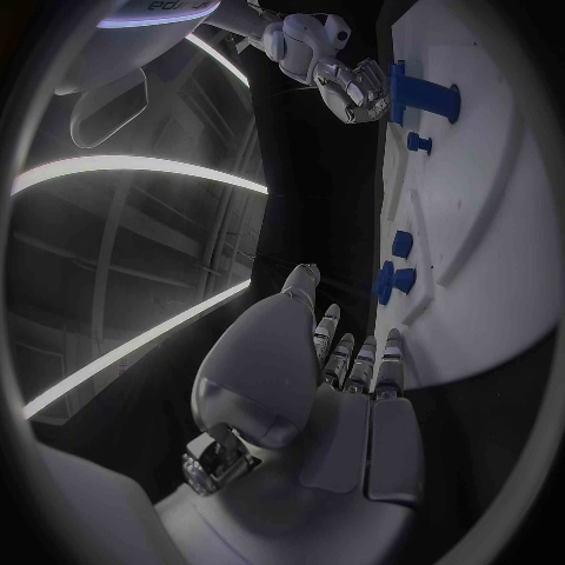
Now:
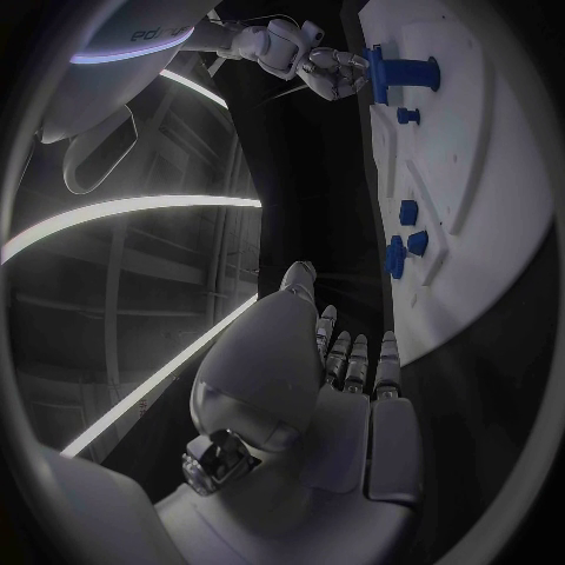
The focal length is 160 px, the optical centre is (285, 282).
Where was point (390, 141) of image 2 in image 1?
[399, 164]
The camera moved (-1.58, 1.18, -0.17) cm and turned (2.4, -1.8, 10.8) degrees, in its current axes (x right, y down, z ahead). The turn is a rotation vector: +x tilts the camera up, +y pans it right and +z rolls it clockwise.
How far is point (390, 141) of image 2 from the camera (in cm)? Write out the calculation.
Match in image 1: (399, 164)
Lens distortion: too large to triangulate
Estimated depth ≈ 16.3 cm
